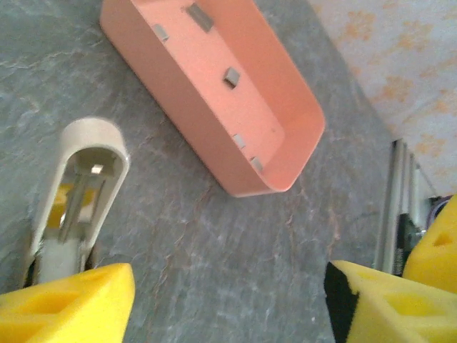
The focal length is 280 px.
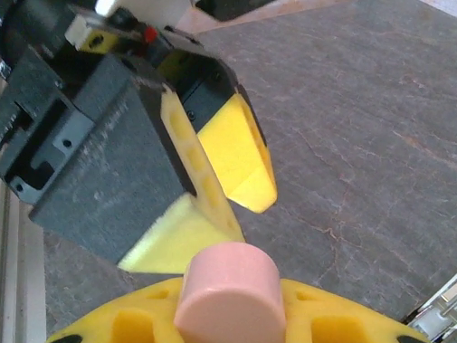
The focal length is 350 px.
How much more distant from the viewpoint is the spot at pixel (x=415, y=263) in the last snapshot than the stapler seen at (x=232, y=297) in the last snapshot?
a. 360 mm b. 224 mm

b. 224 mm

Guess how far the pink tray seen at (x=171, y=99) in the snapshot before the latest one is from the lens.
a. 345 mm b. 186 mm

b. 186 mm

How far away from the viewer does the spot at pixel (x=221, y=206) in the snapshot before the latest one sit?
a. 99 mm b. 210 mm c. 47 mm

b. 210 mm

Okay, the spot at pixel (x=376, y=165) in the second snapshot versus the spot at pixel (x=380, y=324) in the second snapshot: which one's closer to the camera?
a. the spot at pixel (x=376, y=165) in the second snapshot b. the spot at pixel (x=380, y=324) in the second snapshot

b. the spot at pixel (x=380, y=324) in the second snapshot

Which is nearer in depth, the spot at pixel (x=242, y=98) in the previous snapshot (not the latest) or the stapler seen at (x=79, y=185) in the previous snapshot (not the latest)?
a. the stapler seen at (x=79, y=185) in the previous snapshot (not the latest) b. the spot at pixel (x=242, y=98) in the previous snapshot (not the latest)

a. the stapler seen at (x=79, y=185) in the previous snapshot (not the latest)

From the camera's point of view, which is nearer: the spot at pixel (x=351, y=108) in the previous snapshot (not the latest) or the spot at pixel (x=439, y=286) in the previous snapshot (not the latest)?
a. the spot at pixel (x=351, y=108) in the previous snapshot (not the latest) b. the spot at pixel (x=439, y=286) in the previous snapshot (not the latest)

b. the spot at pixel (x=439, y=286) in the previous snapshot (not the latest)

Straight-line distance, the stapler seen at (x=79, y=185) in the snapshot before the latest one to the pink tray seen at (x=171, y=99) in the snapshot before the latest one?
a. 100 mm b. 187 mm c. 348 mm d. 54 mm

a. 100 mm

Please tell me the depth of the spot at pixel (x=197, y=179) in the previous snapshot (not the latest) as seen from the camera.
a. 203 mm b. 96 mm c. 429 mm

a. 203 mm

